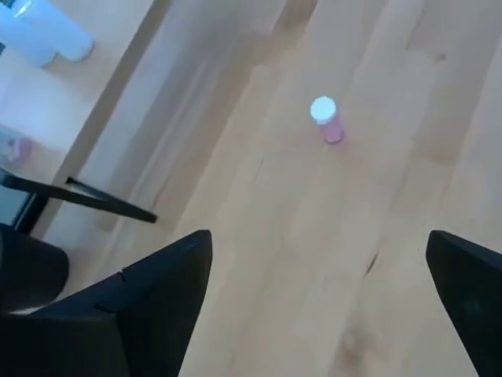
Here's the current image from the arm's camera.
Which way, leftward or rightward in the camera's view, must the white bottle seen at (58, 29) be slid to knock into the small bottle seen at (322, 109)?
rightward
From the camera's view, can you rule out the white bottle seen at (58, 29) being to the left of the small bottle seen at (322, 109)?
no
